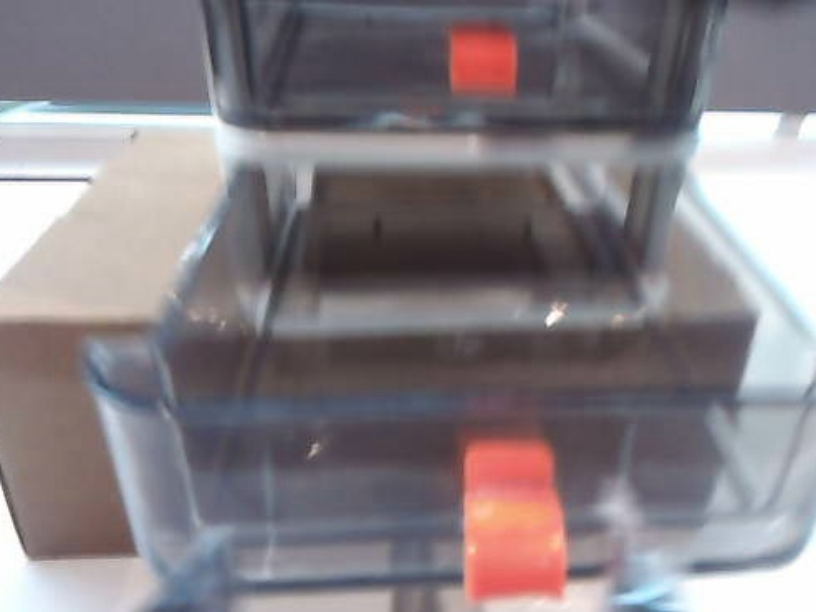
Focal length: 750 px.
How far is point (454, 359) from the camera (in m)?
0.23
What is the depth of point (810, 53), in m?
0.64
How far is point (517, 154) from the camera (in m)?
0.20
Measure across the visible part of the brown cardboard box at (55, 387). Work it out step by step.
True size ≈ 14.5 cm
Edges: (21, 540), (106, 166)
Apparent size = √((106 - 21)² + (540 - 166)²) = 384 px
